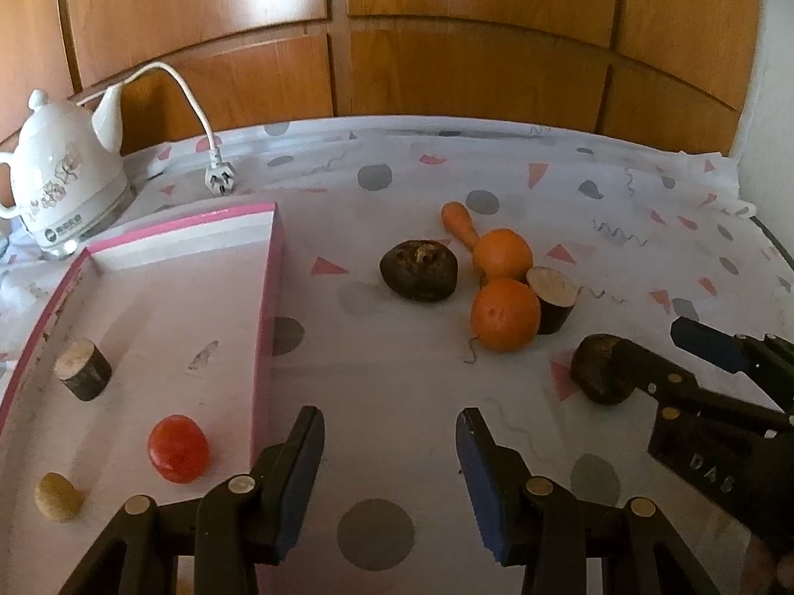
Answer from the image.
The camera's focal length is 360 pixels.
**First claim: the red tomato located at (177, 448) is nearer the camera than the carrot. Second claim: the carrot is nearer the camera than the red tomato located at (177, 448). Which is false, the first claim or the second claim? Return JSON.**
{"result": "the second claim"}

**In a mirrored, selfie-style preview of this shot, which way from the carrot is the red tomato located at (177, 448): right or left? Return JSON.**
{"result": "right"}

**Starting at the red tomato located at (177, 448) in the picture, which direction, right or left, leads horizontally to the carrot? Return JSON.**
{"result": "right"}

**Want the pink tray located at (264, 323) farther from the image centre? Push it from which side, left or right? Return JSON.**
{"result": "right"}

